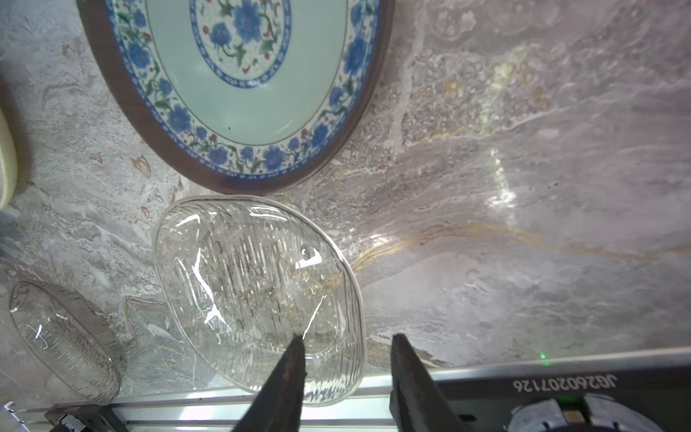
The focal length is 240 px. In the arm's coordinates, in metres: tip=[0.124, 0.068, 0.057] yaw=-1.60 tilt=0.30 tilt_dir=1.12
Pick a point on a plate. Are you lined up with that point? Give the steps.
Plate: pixel (241, 83)
Going straight down, the gripper lands at: (371, 273)
Error right in the image ~ -0.071 m
Error up in the image ~ 0.096 m
Image right, in the arm's axes = (cos(yaw), sin(yaw)) = (cos(-1.60), sin(-1.60)) = (-0.029, -1.000)
Image up, in the arm's axes = (-sin(yaw), cos(yaw)) = (1.000, -0.029)
Move = error right * image right + error up * image up = -0.071 * (-0.029, -1.000) + 0.096 * (1.000, -0.029) = (0.098, 0.068) m
New position = tip + move = (0.124, 0.068) + (0.098, 0.068) = (0.222, 0.136) m
Distance to move = sqrt(0.098**2 + 0.068**2) = 0.119 m
Lined up (within 0.02 m)? 0.119 >= 0.02, so no
